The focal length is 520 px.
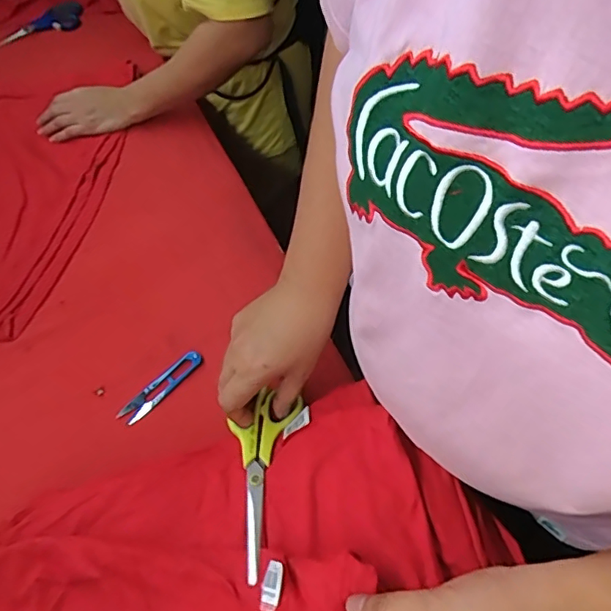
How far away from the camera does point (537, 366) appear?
0.762 feet

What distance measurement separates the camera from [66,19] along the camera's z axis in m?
0.923

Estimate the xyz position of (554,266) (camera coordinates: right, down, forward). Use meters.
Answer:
(0.097, -0.015, 0.203)

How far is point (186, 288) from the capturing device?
2.111ft

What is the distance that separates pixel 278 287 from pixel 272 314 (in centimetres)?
3.1

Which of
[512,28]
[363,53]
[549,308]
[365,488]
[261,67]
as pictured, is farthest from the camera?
[261,67]

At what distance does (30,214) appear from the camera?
0.709 metres

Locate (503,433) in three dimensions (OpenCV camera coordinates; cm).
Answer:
(11.1, 7.1, 29.4)

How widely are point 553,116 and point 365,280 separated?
0.552 ft

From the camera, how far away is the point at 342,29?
37.3 centimetres

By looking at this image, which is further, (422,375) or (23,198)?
(23,198)

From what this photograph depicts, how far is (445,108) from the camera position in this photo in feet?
0.656

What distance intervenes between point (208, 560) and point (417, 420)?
0.212 metres

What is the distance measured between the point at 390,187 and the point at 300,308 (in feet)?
0.723

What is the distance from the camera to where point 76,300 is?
2.061 feet

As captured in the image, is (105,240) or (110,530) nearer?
(110,530)

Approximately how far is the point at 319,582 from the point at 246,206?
0.467m

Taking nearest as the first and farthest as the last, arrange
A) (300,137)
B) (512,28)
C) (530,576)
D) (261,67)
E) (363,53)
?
(512,28)
(363,53)
(530,576)
(261,67)
(300,137)

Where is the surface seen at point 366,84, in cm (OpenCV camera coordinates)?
(2.8, -10.2, 23.8)

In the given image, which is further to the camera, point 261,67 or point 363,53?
point 261,67

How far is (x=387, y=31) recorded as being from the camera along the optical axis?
0.729 ft

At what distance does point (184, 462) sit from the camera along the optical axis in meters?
0.491

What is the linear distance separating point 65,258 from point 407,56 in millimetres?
576
